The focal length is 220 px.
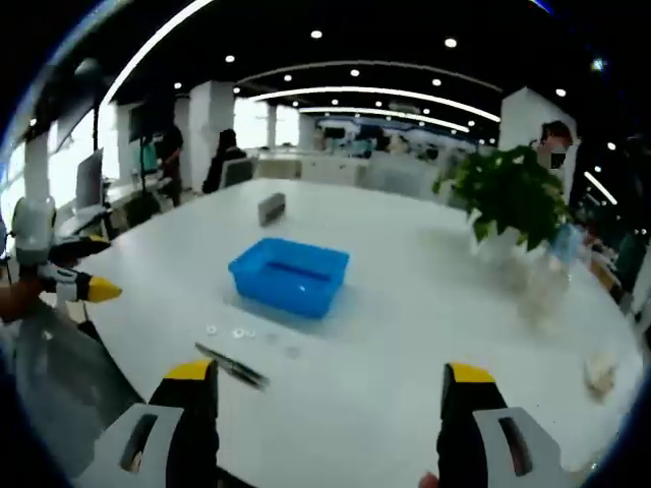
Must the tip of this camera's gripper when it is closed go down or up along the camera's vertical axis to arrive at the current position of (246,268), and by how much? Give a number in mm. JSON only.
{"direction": "up", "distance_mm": 43}

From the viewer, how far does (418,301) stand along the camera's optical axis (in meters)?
0.371

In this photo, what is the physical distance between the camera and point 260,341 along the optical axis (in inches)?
10.44

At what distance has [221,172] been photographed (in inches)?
63.24

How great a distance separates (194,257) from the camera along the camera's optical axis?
1.371 ft

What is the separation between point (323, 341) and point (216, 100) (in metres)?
4.659

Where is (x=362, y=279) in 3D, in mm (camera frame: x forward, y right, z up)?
(419, 67, -40)

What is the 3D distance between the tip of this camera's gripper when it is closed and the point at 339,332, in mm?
176

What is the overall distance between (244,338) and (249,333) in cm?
1.0

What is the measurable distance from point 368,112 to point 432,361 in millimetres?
5604

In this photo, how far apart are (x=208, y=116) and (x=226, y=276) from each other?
425.7 centimetres

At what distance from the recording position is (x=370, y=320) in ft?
1.056

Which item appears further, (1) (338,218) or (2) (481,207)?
(1) (338,218)

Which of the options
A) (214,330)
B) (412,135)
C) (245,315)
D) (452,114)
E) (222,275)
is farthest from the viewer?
(412,135)

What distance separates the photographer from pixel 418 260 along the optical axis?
51.0 centimetres

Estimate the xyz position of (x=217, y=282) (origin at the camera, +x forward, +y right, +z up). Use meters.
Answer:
(0.358, -0.204, -0.043)

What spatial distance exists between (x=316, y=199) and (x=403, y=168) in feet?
3.355

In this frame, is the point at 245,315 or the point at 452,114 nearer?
the point at 245,315

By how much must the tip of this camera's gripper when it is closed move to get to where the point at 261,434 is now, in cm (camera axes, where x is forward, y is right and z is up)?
(3.0, -7.1, -11.6)

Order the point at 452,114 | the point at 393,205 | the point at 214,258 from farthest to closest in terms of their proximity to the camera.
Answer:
the point at 452,114 > the point at 393,205 > the point at 214,258

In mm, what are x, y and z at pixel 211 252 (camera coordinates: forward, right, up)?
(444, -269, 14)

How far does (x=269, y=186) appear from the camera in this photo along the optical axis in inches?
41.07

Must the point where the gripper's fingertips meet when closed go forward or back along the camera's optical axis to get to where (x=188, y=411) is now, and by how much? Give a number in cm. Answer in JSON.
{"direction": "back", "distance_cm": 8.0}

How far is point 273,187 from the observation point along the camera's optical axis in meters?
1.036

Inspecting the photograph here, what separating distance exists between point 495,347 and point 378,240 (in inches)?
16.15

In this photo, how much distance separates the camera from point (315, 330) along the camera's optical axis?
29.4 centimetres
